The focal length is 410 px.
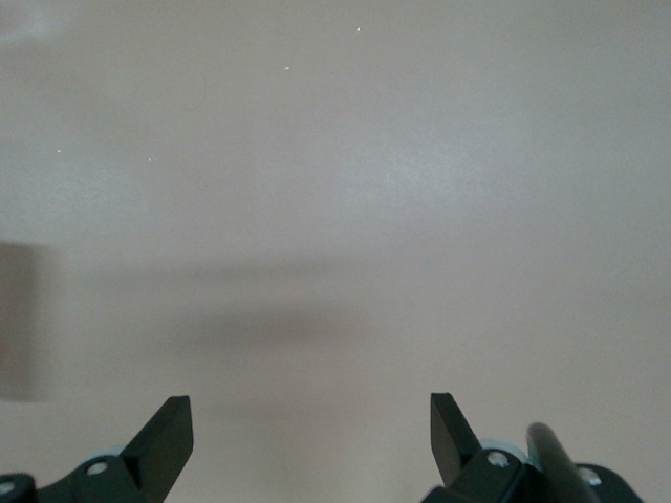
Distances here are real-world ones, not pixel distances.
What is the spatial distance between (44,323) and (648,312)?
92.7 cm

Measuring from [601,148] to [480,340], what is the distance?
32.5 centimetres

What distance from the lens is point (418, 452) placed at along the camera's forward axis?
0.634 metres

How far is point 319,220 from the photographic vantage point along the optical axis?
60.1cm

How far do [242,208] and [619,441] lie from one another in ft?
2.220

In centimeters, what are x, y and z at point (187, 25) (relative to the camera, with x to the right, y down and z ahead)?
(-21.7, -32.8, 57.9)

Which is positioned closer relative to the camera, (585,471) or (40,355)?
(585,471)

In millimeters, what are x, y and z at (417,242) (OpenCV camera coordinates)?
(117, -16, 599)

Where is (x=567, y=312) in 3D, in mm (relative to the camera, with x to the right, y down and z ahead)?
(342, 89, 601)

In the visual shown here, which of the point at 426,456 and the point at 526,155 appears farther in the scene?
the point at 426,456

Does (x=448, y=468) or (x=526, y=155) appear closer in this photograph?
(x=448, y=468)

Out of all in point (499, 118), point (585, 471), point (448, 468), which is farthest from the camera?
point (499, 118)

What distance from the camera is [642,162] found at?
1.880ft

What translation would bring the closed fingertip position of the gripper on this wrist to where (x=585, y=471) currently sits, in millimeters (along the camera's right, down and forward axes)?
(70, -8, -68)

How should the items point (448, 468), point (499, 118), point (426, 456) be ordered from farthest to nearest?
point (426, 456), point (499, 118), point (448, 468)

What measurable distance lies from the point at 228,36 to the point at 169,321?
433 millimetres

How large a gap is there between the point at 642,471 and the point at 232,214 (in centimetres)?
74.1

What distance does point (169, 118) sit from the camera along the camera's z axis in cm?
59.4

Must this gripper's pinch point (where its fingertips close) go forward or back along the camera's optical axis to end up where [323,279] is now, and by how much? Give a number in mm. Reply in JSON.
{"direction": "forward", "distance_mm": 447}

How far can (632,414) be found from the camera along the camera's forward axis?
2.012 feet

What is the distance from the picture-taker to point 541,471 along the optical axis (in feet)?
0.356

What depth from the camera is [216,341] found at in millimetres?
628

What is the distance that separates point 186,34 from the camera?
22.83 inches

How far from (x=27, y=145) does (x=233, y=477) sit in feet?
1.991

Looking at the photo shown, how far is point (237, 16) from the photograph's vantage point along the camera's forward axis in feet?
1.884

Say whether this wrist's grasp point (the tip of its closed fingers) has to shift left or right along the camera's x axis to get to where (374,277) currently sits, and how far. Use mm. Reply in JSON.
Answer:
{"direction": "right", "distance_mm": 65}

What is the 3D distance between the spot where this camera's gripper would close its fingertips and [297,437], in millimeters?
532
